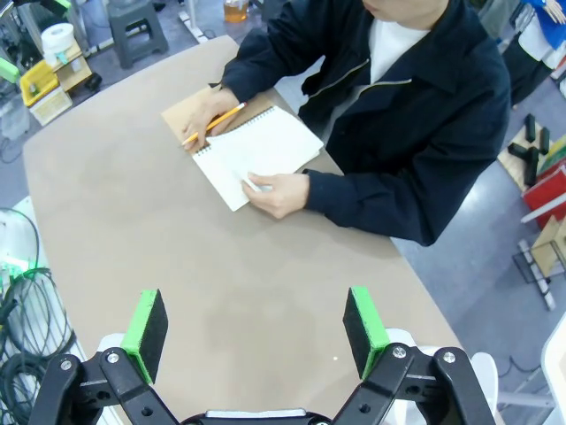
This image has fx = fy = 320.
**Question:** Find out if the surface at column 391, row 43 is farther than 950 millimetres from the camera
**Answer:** No

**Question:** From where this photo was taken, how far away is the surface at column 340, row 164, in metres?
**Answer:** 0.714 metres

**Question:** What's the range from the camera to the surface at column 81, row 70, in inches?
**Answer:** 59.8 inches

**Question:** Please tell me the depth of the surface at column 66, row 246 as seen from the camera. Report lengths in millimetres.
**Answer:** 526 millimetres

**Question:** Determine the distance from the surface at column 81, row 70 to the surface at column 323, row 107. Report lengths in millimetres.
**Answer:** 1671 millimetres

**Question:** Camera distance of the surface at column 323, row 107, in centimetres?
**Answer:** 69.7 centimetres

